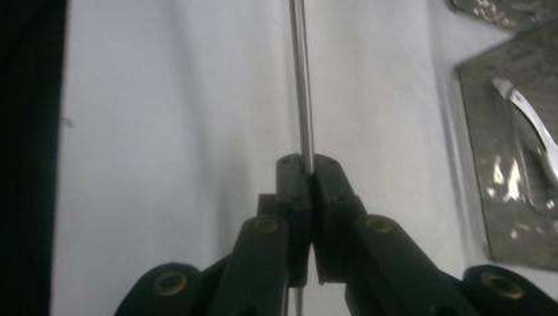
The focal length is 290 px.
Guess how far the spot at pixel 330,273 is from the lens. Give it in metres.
Roughly 0.079 metres.

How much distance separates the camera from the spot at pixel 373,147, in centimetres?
The spot at pixel 373,147 sits about 17.2 centimetres away.

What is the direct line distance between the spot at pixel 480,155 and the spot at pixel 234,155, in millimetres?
I'd say 178 millimetres.

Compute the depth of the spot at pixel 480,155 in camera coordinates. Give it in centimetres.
20.6 centimetres from the camera.

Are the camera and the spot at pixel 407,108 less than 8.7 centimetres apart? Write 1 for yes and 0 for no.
0

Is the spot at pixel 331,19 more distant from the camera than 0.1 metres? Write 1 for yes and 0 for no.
1

